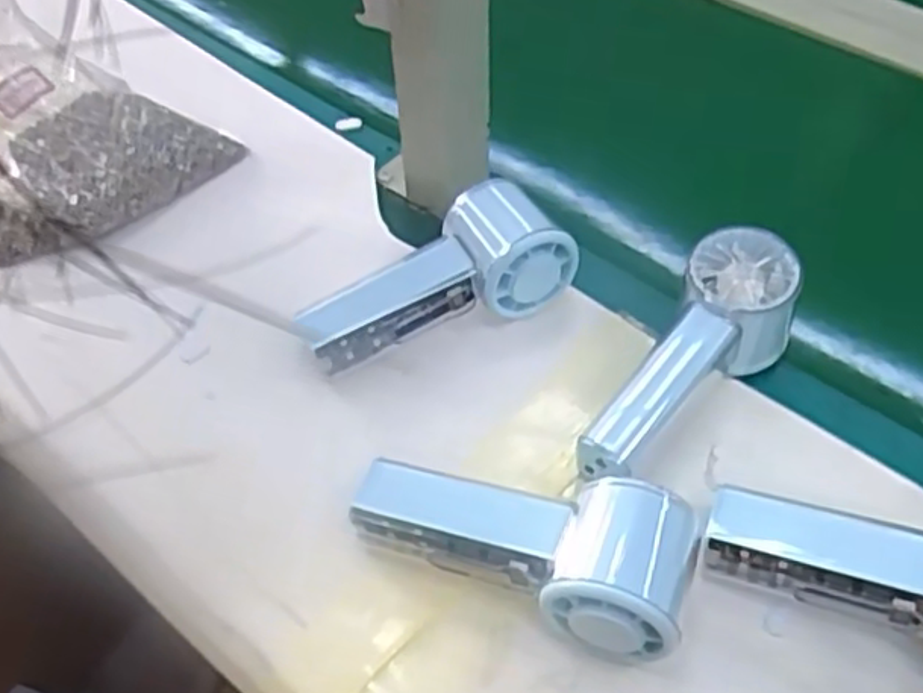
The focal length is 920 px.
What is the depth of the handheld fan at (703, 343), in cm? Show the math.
Endpoints: (769, 232), (622, 475)
True span ≈ 14.3 cm
Apparent span = √((769 - 622)² + (475 - 232)²) = 284 px
Depth = focal length · true span / apparent span = 920 · 14.3 / 284 = 46.3 cm
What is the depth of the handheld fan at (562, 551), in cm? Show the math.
Endpoints: (366, 473), (679, 631)
True span ≈ 15.1 cm
Apparent span = √((679 - 366)² + (631 - 473)²) = 351 px
Depth = focal length · true span / apparent span = 920 · 15.1 / 351 = 39.6 cm
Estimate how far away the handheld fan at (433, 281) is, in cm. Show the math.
Endpoints: (329, 374), (545, 213)
True span ≈ 14.5 cm
Apparent span = √((545 - 329)² + (374 - 213)²) = 269 px
Depth = focal length · true span / apparent span = 920 · 14.5 / 269 = 49.6 cm
